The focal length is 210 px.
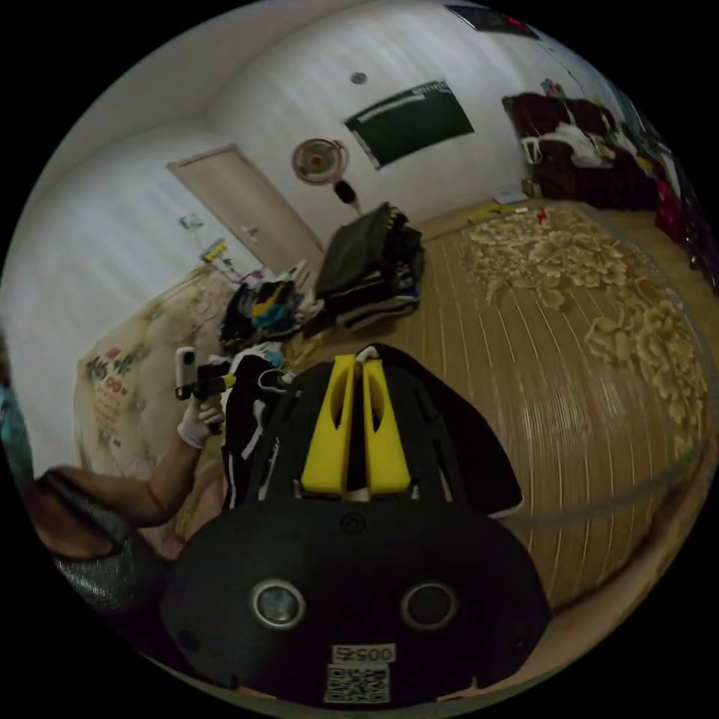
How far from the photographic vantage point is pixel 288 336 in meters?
1.37

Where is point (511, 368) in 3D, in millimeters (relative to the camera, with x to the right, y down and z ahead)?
(461, 5, 523)

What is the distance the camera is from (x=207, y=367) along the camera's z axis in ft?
4.79

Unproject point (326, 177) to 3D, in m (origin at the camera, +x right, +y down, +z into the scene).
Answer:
(-0.228, -1.553, 1.315)

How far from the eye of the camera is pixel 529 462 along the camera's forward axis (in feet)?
1.22

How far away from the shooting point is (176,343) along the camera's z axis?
52.60 inches

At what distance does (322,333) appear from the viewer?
3.872 feet

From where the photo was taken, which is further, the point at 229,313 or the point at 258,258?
the point at 258,258

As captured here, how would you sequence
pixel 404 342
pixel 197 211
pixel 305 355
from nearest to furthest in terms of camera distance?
1. pixel 404 342
2. pixel 305 355
3. pixel 197 211

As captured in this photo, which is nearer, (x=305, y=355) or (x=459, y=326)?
(x=459, y=326)

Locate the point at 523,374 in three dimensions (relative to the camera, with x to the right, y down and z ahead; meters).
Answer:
(0.486, 0.020, 0.492)

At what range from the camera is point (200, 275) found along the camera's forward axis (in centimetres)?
160.3

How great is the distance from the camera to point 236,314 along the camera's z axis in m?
1.36

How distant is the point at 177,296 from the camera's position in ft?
4.56

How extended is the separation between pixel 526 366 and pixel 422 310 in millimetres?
487

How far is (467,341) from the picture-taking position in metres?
0.66

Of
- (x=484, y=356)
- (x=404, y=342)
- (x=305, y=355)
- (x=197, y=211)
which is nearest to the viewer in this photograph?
(x=484, y=356)

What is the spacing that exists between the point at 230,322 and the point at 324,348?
2.850 ft

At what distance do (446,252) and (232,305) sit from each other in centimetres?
150.0

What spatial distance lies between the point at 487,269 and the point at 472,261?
0.352ft

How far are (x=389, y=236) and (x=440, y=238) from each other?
0.64 m

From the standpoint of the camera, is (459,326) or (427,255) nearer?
(459,326)

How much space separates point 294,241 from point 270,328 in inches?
88.22
